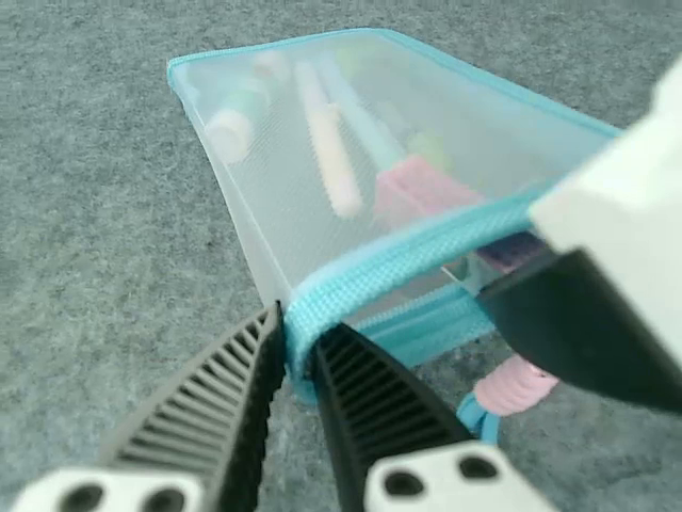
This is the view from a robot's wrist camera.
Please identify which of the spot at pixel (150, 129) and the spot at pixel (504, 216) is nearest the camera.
the spot at pixel (504, 216)
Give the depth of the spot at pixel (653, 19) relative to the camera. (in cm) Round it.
31 cm
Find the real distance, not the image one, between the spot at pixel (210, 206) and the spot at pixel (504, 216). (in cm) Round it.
14 cm
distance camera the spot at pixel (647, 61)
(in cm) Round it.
29 cm
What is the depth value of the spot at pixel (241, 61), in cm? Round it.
27 cm
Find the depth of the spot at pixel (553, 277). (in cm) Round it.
9 cm
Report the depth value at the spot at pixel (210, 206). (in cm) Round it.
23 cm
